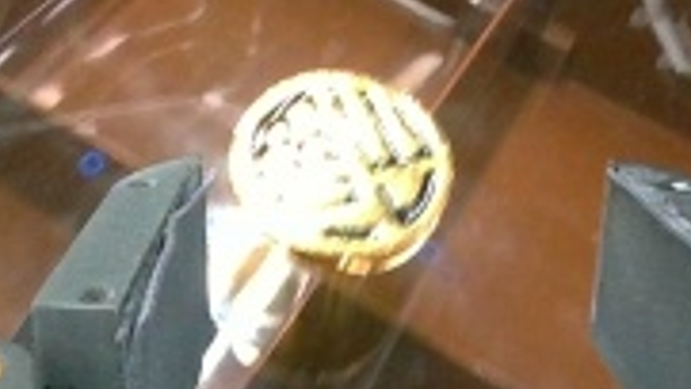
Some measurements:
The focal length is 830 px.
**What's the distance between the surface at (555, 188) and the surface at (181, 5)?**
Approx. 12.6 centimetres

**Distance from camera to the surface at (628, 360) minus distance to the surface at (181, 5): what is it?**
Approx. -16.1 centimetres

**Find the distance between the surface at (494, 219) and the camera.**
Approx. 22.7 centimetres

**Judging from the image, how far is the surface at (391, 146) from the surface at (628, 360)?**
Approx. 3.7 centimetres

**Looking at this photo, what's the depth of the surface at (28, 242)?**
Approx. 20.7 centimetres

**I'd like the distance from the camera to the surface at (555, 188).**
Approx. 23.4 centimetres

